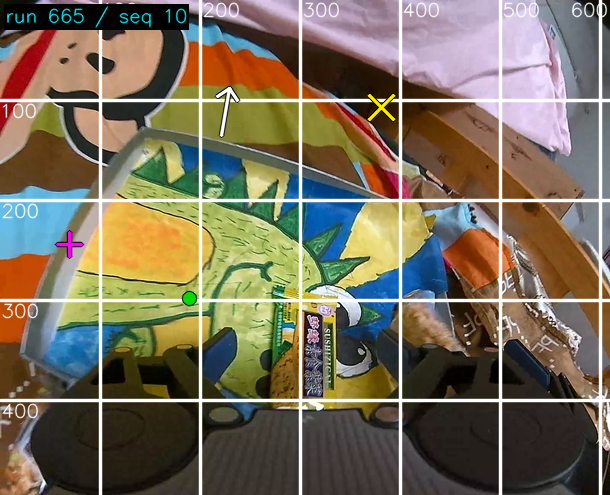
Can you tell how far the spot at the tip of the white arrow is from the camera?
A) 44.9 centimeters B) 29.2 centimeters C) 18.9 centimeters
B)
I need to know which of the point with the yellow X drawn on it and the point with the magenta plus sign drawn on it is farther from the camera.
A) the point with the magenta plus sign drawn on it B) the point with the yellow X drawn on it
B)
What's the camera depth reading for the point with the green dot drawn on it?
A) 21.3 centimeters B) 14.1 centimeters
A)
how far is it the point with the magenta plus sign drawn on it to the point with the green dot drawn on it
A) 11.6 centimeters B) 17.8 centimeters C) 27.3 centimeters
A)
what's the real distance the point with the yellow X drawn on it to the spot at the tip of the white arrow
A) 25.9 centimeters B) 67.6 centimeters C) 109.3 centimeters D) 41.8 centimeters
D)
